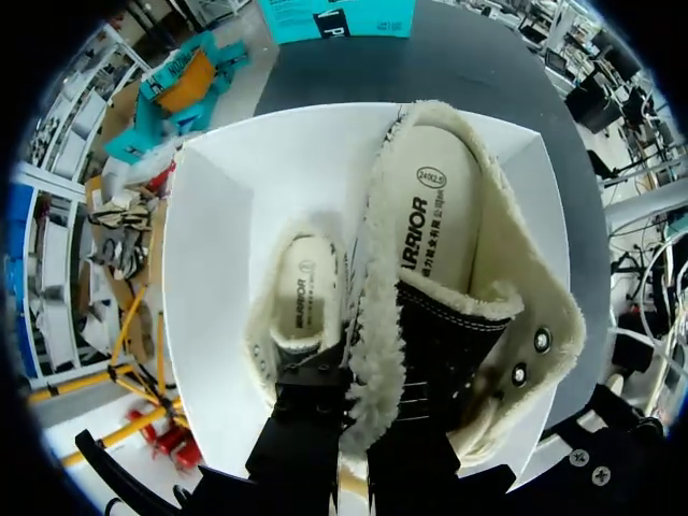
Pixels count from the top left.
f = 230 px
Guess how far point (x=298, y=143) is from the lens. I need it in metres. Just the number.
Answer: 0.159
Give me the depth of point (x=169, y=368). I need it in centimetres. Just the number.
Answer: 96.8
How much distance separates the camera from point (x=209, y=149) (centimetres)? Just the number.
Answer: 14.7
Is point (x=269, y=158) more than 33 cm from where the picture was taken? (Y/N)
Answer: N
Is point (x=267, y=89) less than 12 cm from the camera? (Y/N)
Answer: N
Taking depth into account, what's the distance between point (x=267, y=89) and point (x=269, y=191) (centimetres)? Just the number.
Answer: 21.5
